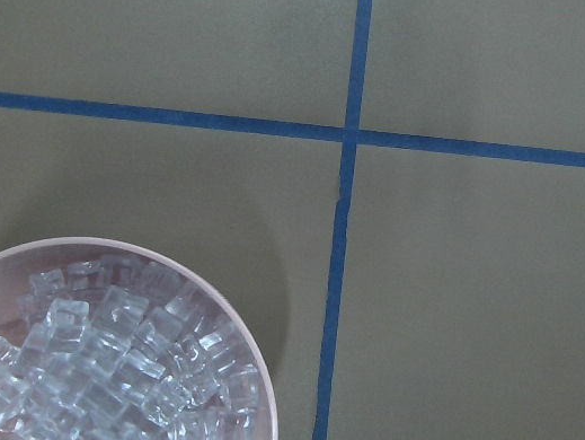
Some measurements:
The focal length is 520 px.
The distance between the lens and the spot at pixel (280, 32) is 36 centimetres.
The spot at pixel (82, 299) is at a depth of 32 centimetres.
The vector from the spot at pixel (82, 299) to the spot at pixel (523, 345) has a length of 29 centimetres.
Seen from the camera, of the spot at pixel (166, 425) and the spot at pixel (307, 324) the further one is the spot at pixel (307, 324).
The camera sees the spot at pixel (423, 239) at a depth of 36 centimetres.
